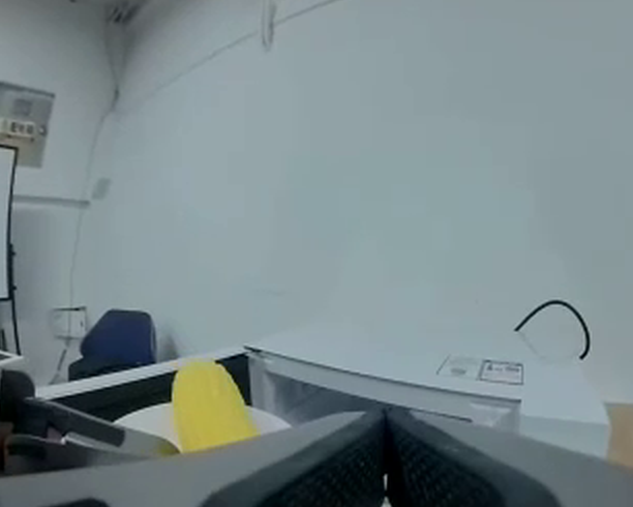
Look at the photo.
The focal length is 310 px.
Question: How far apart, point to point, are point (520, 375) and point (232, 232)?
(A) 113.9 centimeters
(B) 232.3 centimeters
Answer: A

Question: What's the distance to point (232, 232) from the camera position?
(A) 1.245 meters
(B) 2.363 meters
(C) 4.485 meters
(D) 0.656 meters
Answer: A

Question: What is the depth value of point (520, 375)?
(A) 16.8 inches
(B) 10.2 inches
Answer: B

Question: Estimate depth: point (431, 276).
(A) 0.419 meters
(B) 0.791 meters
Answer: B

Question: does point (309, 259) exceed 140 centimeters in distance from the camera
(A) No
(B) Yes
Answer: A

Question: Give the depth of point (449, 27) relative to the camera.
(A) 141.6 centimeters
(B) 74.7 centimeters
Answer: B

